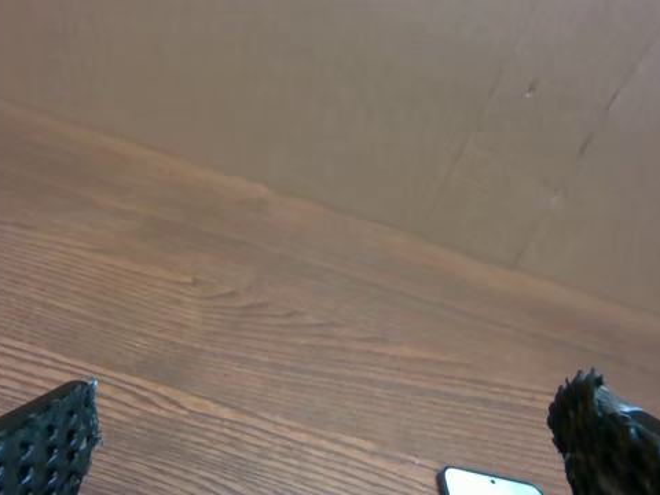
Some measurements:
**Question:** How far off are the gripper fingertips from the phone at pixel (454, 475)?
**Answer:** roughly 9.8 inches

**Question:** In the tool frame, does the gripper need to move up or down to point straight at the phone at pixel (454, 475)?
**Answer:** down

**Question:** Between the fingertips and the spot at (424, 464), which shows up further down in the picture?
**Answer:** the spot at (424, 464)

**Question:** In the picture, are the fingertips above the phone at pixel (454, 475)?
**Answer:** yes

